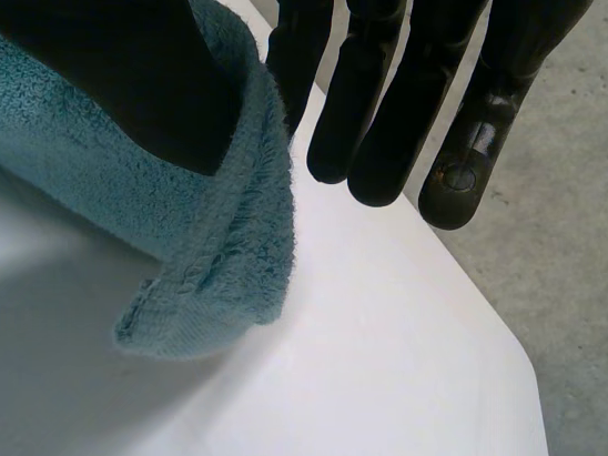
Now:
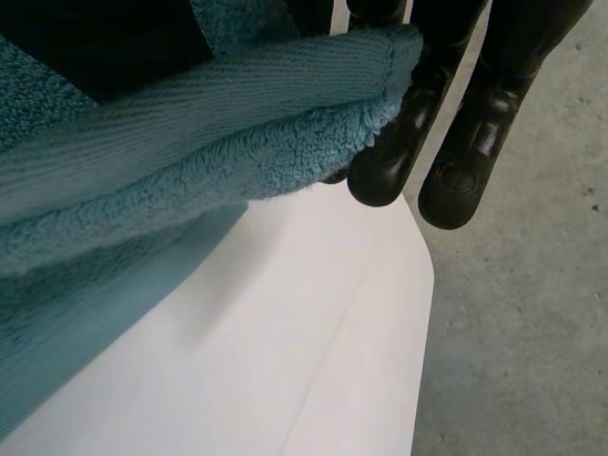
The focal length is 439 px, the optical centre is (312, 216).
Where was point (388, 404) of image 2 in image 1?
out of view
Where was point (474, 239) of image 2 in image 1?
[563, 330]
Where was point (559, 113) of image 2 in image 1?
out of view
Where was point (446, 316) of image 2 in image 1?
[556, 407]
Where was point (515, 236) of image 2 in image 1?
[602, 322]
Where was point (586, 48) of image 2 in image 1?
out of view
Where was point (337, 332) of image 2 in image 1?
[479, 447]
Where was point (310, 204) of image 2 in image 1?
[432, 345]
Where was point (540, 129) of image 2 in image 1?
[597, 226]
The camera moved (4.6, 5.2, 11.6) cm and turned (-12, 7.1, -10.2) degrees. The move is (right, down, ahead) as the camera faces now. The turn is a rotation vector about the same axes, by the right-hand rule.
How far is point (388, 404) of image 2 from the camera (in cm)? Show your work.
Same point in image 1: out of view, so can't triangulate
Depth ≈ 33.1 cm
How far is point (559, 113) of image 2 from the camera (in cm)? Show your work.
Same point in image 1: out of view, so can't triangulate
Depth ≈ 50.6 cm
